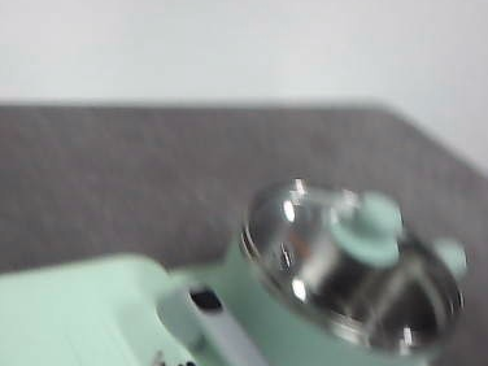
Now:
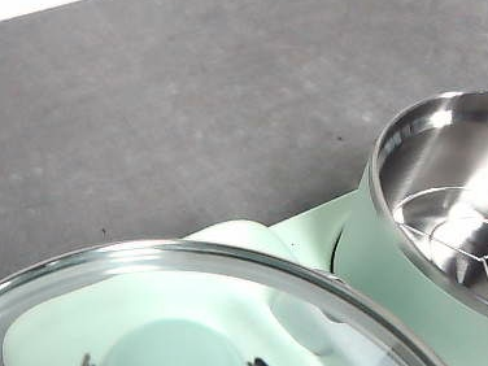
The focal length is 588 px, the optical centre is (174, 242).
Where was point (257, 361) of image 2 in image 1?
moved
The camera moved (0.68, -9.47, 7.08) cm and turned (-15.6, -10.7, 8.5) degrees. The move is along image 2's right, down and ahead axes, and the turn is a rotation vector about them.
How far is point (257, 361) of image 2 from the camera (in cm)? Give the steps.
Same point in image 1: it moved, so can't triangulate
Depth ≈ 11.8 cm
